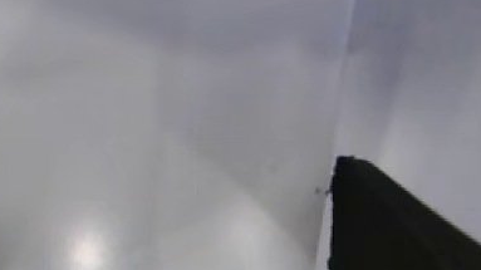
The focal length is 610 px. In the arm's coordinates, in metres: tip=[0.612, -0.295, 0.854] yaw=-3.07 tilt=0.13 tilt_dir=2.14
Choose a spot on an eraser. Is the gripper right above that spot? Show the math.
Eraser: at (140, 70)
Going straight down, the gripper lands at: (160, 200)
Offset right in the picture ≈ -0.003 m
Offset up in the picture ≈ 0.035 m
Picture right, in the arm's axes = (cos(yaw), sin(yaw)) = (cos(-3.07), sin(-3.07)) = (-0.997, -0.072)
Picture up, in the arm's axes = (-sin(yaw), cos(yaw)) = (0.072, -0.997)
Move = offset right · picture right + offset up · picture up = -0.003 · (-0.997, -0.072) + 0.035 · (0.072, -0.997) = (0.006, -0.035) m
Target = tip + move = (0.612, -0.295) + (0.006, -0.035) = (0.618, -0.330) m
Length of the move = √(0.006² + (-0.035)²) = 0.036 m
Lined up (within 0.02 m)? 0.036 ≥ 0.02, so no
